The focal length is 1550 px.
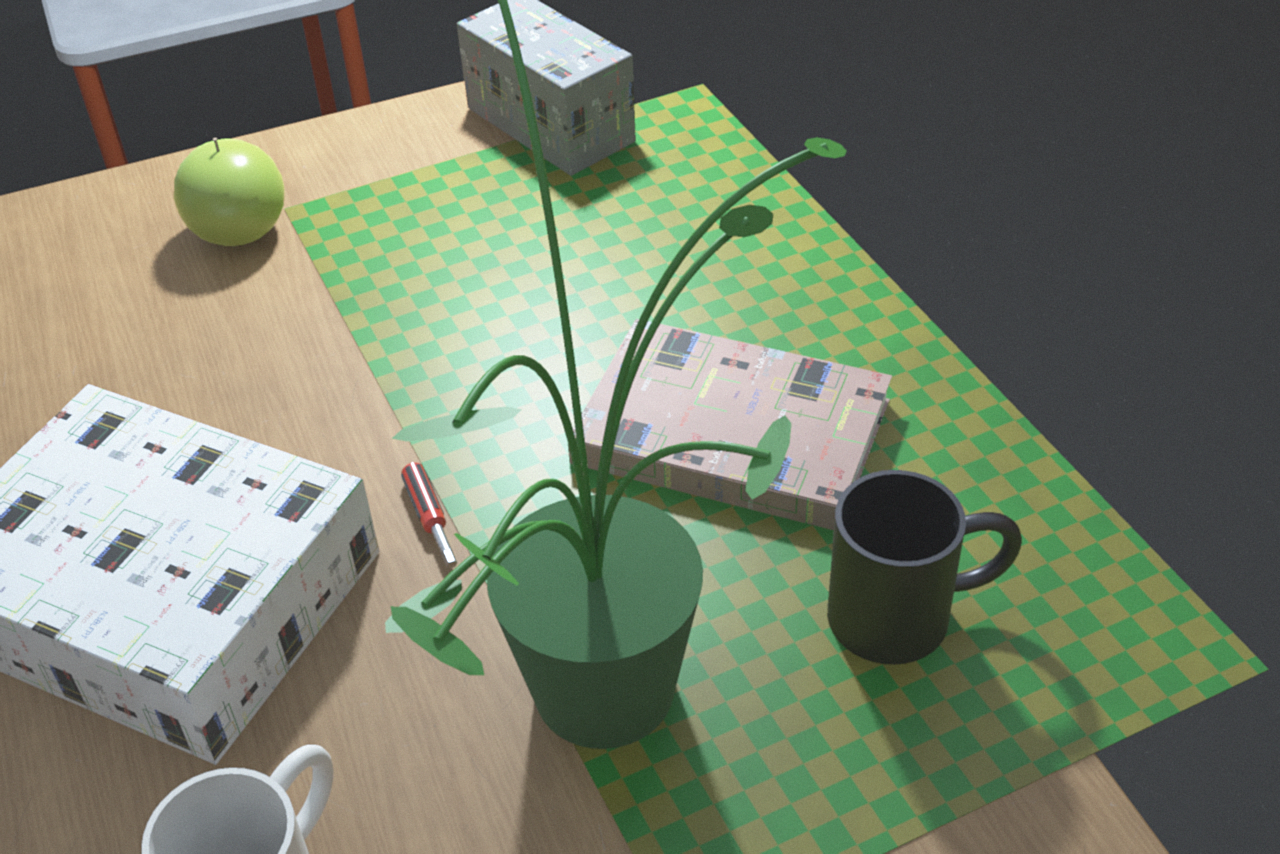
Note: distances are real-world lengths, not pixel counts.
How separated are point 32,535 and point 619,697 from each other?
33.6 centimetres

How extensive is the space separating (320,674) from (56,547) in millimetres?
156

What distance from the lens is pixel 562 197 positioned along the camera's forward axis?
114.0 cm

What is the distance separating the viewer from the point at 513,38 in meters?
0.65

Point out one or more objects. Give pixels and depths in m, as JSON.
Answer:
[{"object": "screwdriver", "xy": [428, 508], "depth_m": 0.905}, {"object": "mug", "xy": [901, 593], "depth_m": 0.789}]

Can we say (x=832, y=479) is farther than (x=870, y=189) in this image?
No

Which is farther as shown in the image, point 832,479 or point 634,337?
point 832,479

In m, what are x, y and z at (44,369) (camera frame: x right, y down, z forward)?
(-0.395, -0.038, 1.024)

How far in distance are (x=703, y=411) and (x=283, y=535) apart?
266 millimetres

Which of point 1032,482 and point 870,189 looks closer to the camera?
point 1032,482

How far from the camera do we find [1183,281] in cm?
243.3

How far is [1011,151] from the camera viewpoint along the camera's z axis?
8.848ft

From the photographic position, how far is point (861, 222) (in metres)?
2.57

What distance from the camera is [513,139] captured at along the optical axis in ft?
3.93

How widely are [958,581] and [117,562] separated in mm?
451

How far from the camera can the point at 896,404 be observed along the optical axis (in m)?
0.97

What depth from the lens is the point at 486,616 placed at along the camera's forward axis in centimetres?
86.5

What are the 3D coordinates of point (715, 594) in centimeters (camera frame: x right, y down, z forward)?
(4.2, 9.4, 86.9)
